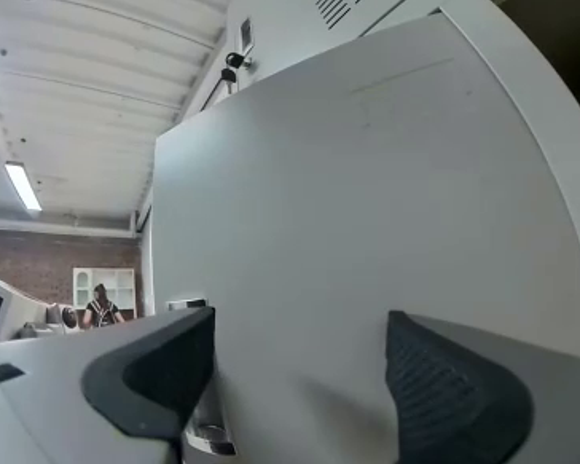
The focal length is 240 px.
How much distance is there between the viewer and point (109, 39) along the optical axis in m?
1.10

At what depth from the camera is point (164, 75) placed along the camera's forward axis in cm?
155.8

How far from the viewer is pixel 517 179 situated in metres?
0.09

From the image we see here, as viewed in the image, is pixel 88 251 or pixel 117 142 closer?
pixel 117 142

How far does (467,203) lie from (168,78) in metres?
2.22

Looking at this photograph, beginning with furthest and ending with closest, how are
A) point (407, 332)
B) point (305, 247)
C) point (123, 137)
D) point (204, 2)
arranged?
1. point (123, 137)
2. point (204, 2)
3. point (305, 247)
4. point (407, 332)

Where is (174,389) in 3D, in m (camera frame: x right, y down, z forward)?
(-0.035, 0.049, 0.065)

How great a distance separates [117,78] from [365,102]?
2263 millimetres

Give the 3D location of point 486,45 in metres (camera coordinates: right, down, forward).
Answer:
(0.118, -0.106, 0.089)

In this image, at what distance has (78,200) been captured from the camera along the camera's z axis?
310.2 centimetres

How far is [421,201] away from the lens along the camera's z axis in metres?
0.10

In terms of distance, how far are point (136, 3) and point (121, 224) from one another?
12.436ft

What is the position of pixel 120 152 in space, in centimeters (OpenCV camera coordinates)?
(-197.7, -85.4, 234.6)

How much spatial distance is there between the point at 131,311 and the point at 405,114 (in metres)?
4.73

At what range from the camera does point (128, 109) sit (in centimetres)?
178.6

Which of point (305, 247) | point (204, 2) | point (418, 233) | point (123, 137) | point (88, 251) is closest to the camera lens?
point (418, 233)

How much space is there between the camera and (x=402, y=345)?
82mm

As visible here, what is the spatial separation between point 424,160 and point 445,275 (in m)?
0.06

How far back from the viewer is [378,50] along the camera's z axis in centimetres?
10.8

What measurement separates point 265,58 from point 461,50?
259 millimetres

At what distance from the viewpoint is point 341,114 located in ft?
0.38

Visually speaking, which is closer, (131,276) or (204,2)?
(204,2)

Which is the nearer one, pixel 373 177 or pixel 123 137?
pixel 373 177
